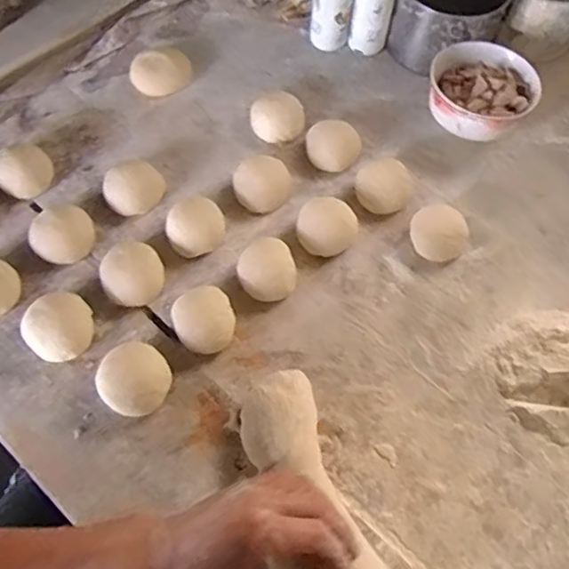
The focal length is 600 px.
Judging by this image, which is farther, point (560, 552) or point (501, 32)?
point (501, 32)

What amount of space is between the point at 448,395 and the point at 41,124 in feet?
1.835

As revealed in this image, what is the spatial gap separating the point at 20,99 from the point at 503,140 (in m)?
0.592

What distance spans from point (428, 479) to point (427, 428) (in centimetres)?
4.6

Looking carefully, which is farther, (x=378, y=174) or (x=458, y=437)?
(x=378, y=174)

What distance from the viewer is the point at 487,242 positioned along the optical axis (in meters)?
0.660

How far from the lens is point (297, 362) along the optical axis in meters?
0.582

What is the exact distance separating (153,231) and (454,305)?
329 millimetres

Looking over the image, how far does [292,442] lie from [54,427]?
222 mm

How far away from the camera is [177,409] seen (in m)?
0.554

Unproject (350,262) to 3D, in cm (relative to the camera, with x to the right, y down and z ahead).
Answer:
(7.0, -2.3, 63.5)

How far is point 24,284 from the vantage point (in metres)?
0.605

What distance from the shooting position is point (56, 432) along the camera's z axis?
0.541 m

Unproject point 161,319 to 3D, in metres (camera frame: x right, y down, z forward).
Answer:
(-0.125, 0.036, 0.607)

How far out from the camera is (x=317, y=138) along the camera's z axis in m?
0.690

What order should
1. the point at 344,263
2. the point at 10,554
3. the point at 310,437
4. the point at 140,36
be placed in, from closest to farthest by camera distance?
the point at 10,554 → the point at 310,437 → the point at 344,263 → the point at 140,36

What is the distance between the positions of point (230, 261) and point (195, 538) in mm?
298

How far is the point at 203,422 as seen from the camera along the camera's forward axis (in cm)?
54.8

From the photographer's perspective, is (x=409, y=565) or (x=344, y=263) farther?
(x=344, y=263)

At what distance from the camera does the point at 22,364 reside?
0.568m

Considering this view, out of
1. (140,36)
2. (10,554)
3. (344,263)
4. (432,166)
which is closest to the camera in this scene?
(10,554)

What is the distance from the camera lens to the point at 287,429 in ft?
1.634

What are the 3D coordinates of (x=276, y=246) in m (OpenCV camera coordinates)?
(-0.009, -0.039, 0.614)
